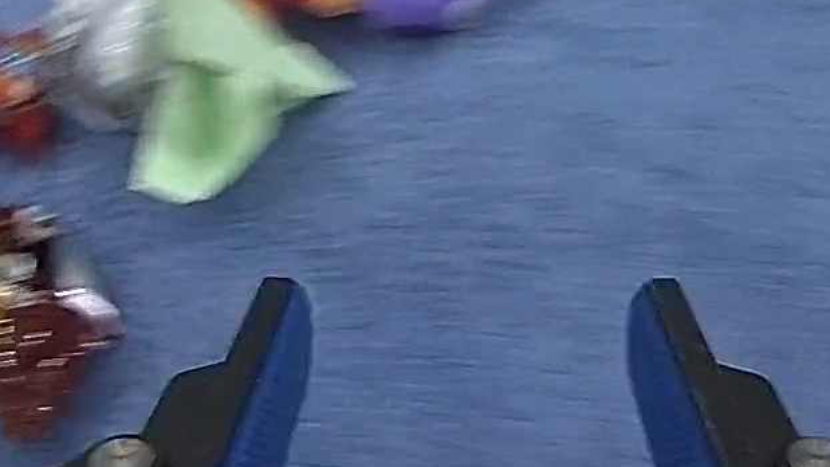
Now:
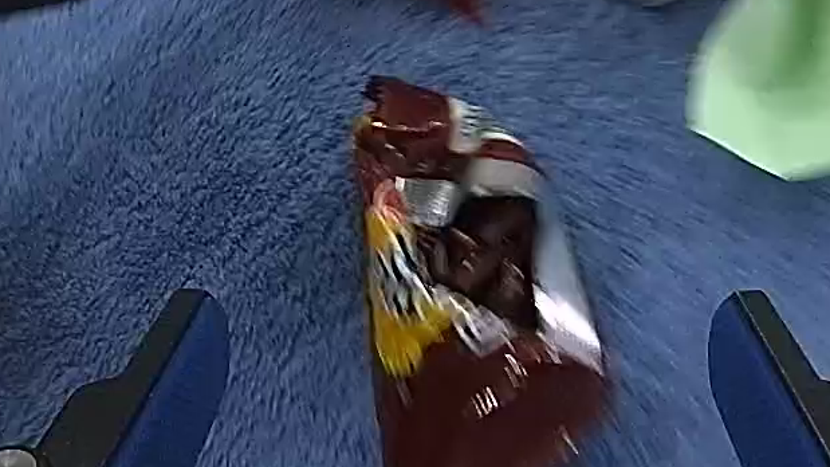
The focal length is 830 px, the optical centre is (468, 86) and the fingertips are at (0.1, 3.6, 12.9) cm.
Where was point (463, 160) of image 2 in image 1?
[24, 231]
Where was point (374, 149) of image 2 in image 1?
out of view
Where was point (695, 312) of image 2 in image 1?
[167, 291]
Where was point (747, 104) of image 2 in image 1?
[182, 168]
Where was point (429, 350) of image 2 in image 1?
[19, 357]
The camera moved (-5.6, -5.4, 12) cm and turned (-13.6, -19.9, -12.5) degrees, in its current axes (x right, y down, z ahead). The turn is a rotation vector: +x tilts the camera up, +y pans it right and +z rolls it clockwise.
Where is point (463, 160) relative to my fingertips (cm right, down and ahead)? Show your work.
In image 1: (24, 231)
Lens distortion: large, but it mostly cancels out here
Corrected for the turn = (24, 231) rotated by (13.6, 19.9, 12.5) degrees = (350, -32)
Parallax in y = -32 - 160 = -192 px
Pixels from centre = -32 - 86 = -118 px
Depth = (focal length * move down - pixels from centre * move ahead) / parallax = (830 * (-5.4) - (-118) * 12) / (-192) = (-4482 - (-1416)) / (-192) = -3066 / (-192) = 16.0 cm
Right of the camera = (x - centre x) * depth / focal length = (463 - 468) * 16.0 / 830 = -0.1 cm
Down from the camera = (y - centre y) * depth / focal length = (160 - 86) * 16.0 / 830 = 1.4 cm
From the fingertips = (right, down, depth) - fingertips = (-0.1, 1.4, 16.0) - (0.1, 3.6, 12.9) = (-0.2, -2.2, 3.1) cm
If I closed now, would that point be between the fingertips? no
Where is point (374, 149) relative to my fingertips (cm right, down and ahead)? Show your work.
In image 1: out of view, so can't triangulate
Estimated depth: about 17.2 cm
Right of the camera = (x - centre x) * depth / focal length = (374 - 468) * 17.2 / 830 = -1.9 cm
Down from the camera = (y - centre y) * depth / focal length = (149 - 86) * 17.2 / 830 = 1.3 cm
From the fingertips = (right, down, depth) - fingertips = (-1.9, 1.3, 17.2) - (0.1, 3.6, 12.9) = (-2.0, -2.3, 4.3) cm
If I closed now, would that point be between the fingertips? no
